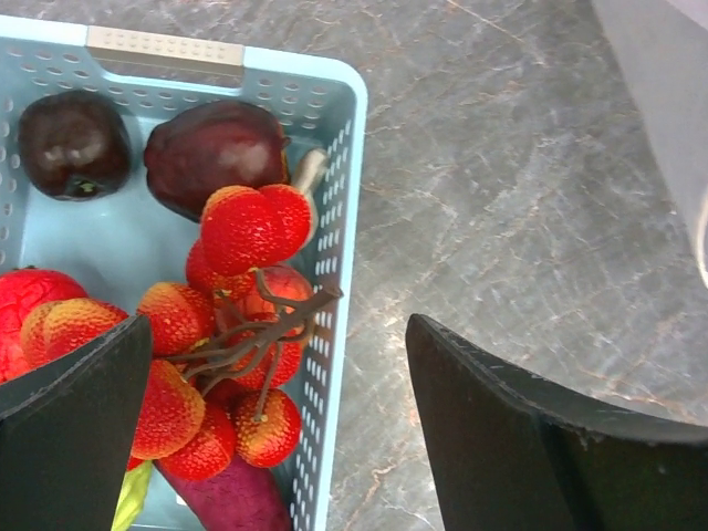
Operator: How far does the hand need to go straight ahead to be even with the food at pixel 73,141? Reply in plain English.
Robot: Measured along the approach axis, the fingertips are short of the food at pixel 73,141 by 13.8 cm.
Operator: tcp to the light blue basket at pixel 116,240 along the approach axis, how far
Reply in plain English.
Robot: Ignoring sideways offset, the light blue basket at pixel 116,240 is ahead of the fingertips along the tool axis by 13.0 cm.
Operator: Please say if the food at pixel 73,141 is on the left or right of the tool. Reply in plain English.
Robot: Compared with the jaws, the food at pixel 73,141 is off to the left.
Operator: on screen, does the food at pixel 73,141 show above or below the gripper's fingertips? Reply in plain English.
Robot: The food at pixel 73,141 appears above the gripper's fingertips in the picture.
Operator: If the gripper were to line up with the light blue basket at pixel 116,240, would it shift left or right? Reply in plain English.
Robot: The light blue basket at pixel 116,240 lies to the gripper's left.
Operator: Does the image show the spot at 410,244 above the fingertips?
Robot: Yes.
